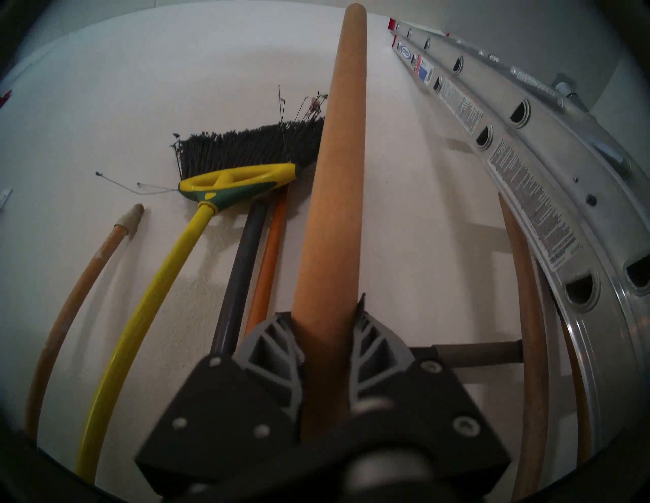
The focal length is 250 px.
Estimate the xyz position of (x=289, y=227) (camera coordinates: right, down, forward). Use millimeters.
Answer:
(-61, -38, 477)

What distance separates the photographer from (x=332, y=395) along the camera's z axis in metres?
0.10

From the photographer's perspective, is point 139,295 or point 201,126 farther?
point 201,126

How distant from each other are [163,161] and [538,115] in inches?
28.35

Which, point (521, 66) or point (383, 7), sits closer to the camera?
point (383, 7)

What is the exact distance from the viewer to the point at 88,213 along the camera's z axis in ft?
1.44

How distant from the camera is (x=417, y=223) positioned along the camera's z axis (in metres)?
0.52

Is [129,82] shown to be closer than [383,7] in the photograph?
Yes

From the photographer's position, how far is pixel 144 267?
1.313 ft

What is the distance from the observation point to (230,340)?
0.29m

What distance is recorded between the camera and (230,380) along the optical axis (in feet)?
0.22

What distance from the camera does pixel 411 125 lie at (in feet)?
2.35

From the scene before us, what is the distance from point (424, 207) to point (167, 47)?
4.136 ft

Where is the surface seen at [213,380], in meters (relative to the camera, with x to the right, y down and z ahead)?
(-0.031, 0.039, 0.066)

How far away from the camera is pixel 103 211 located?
44.6cm

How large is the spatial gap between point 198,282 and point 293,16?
1.64 metres

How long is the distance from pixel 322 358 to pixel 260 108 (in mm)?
747

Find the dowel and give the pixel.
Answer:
(334, 174)
